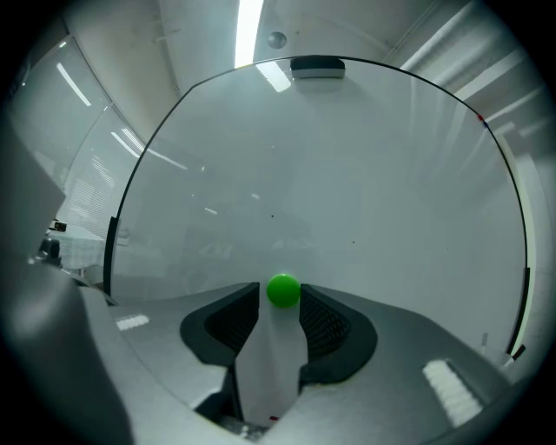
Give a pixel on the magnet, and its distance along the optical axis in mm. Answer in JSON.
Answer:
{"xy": [284, 291], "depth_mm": 107}

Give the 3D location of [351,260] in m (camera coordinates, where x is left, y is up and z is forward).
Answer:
(-0.064, -0.035, 0.105)

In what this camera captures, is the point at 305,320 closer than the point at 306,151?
Yes

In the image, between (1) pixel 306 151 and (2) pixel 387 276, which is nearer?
(2) pixel 387 276

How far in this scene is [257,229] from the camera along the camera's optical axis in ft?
0.426

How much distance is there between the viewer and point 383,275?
96 mm

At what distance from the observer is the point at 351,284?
0.100 m

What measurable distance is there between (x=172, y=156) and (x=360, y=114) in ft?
1.087

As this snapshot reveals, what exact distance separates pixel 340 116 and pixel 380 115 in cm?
6.7

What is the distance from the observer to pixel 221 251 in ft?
0.433

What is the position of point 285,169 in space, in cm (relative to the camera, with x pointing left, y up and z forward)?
(-0.7, 5.7, 13.9)

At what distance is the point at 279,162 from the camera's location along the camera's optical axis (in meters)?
0.143

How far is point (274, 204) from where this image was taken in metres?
0.132

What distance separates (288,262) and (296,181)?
0.082 metres

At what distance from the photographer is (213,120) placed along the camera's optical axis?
198mm

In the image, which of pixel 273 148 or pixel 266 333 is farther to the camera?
pixel 273 148

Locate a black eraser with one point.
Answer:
[317, 67]

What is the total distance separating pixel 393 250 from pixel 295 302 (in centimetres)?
10.2

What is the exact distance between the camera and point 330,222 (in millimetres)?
117
